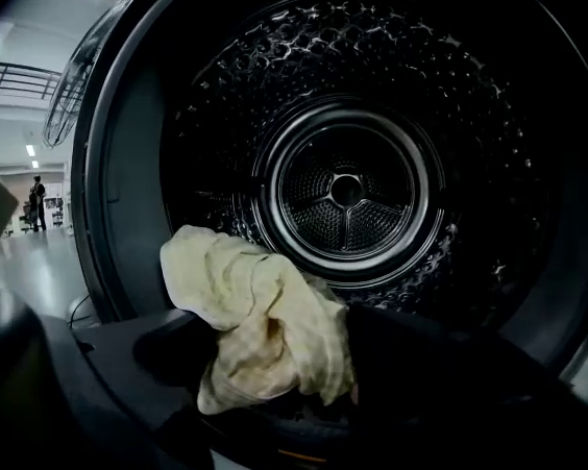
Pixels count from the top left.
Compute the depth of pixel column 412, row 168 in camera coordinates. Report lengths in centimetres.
39.4 cm
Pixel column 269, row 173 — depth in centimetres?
46.6 cm
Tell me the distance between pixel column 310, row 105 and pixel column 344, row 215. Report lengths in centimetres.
34.7 cm
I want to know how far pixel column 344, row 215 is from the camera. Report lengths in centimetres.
47.8 cm
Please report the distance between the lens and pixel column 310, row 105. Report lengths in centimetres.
38.4 cm
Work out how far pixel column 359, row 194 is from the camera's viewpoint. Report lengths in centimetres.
45.9 cm
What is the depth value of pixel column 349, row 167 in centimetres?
44.9 cm
